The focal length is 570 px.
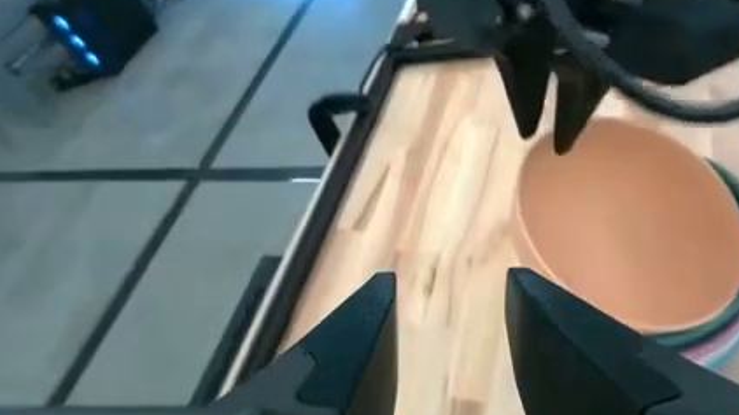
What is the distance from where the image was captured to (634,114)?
23.92 inches

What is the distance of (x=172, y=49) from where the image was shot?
3282 millimetres

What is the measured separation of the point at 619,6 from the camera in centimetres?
26.6

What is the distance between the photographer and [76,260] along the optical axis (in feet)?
7.71

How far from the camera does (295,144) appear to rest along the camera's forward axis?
2276mm

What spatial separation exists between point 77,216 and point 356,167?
2.22 meters

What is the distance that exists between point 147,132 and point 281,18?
912mm

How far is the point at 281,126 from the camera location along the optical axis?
2393 millimetres

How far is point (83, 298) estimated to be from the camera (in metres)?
2.18

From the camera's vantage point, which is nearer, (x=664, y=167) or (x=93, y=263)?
(x=664, y=167)

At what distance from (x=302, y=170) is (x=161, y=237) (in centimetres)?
60.8

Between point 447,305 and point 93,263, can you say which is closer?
point 447,305

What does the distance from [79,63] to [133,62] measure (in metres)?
0.28

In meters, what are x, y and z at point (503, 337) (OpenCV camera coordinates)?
(0.121, 0.116, 0.507)

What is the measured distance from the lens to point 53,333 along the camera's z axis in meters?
2.12

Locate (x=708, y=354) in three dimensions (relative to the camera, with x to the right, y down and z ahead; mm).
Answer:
(209, 91, 340)

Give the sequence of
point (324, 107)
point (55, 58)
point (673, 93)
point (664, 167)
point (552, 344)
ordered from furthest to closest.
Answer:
1. point (55, 58)
2. point (324, 107)
3. point (673, 93)
4. point (664, 167)
5. point (552, 344)

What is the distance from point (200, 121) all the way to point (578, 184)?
248.9cm

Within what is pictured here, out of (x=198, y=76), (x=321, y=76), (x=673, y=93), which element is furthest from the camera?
(x=198, y=76)

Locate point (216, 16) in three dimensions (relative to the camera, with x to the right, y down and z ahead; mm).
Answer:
(-896, -1122, 3344)

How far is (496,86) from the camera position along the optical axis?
0.73 meters

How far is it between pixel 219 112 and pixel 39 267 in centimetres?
99.6

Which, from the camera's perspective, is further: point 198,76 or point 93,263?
point 198,76
